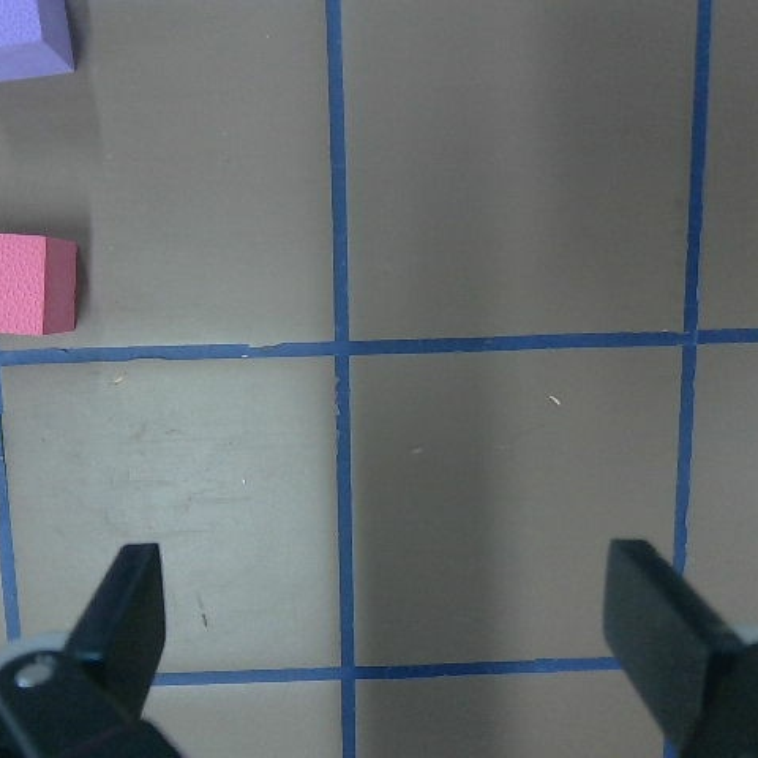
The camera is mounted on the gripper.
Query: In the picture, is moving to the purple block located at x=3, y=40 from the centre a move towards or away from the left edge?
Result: towards
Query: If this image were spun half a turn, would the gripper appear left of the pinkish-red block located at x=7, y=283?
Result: yes
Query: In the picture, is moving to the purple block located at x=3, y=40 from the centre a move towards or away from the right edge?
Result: away from
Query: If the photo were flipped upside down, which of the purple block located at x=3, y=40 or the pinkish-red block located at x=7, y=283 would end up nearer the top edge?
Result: the pinkish-red block
